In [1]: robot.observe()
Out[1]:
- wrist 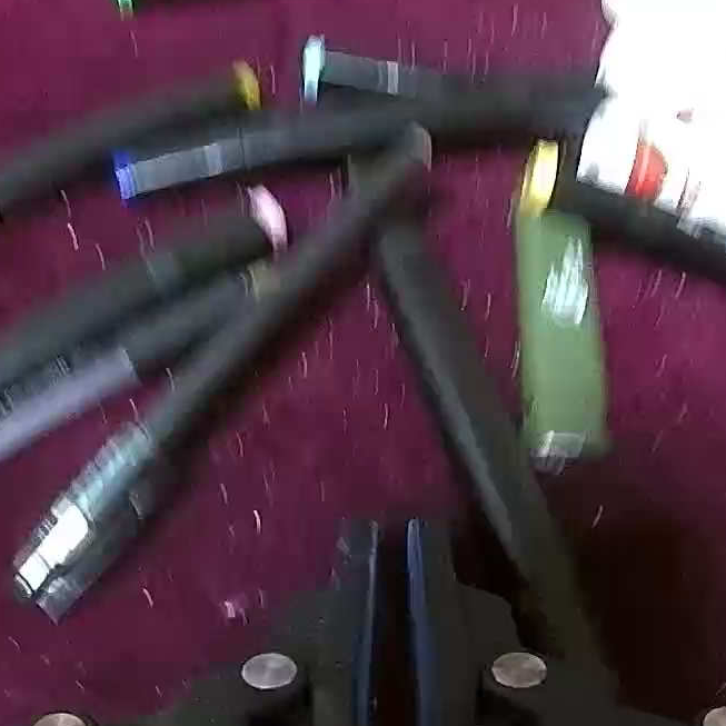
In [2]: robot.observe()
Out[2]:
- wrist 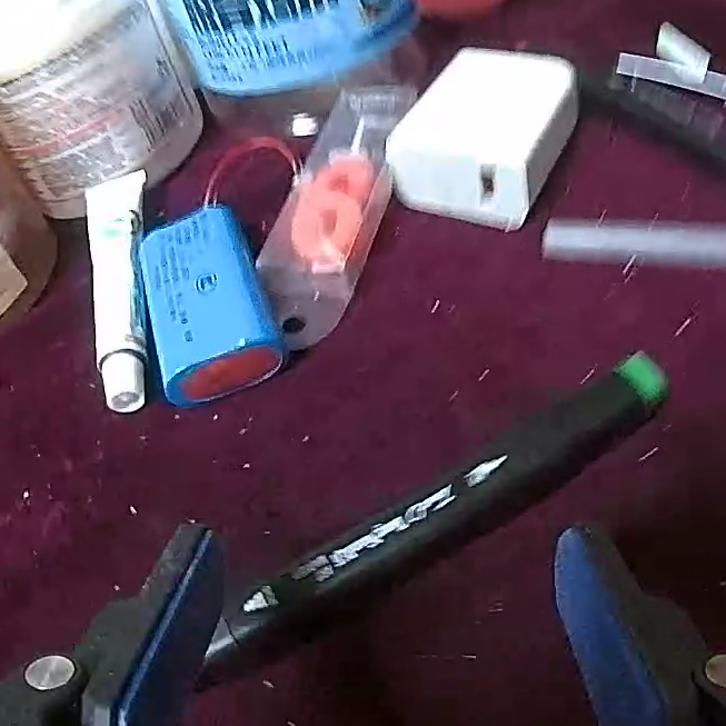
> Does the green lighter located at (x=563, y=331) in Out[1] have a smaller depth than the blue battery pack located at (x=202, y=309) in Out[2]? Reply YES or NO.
YES
